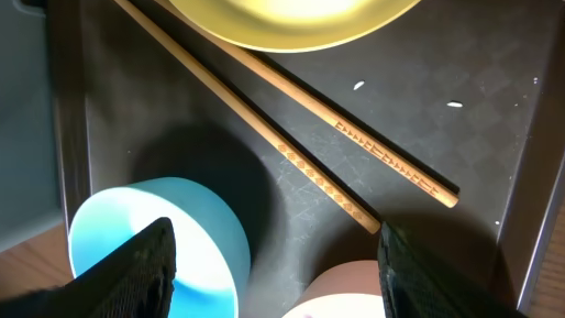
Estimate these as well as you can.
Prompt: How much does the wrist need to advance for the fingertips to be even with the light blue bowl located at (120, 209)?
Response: 12.5 cm

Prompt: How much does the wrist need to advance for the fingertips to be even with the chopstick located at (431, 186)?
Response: 8.2 cm

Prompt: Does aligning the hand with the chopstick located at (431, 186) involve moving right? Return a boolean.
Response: true

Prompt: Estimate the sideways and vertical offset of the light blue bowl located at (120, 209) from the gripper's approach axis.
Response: left: 10.6 cm / down: 8.8 cm

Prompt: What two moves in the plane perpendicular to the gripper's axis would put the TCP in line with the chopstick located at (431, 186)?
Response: right: 8.2 cm / down: 3.7 cm

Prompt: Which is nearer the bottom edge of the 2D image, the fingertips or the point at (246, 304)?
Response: the point at (246, 304)

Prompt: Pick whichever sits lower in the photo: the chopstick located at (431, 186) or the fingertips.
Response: the fingertips

